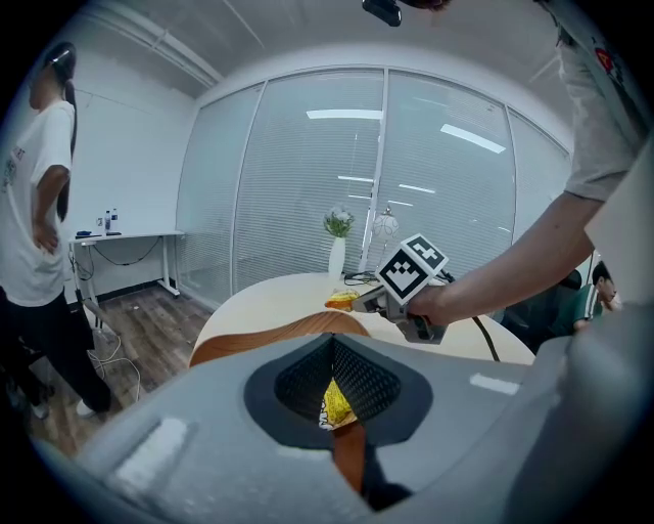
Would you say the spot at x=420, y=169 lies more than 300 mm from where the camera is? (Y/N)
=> Y.
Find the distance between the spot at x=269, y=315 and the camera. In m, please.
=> 0.37 m.
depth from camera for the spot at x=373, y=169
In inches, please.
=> 35 in.
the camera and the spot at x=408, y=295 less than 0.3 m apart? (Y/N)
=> Y.
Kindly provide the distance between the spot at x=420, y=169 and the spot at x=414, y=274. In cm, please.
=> 98 cm.
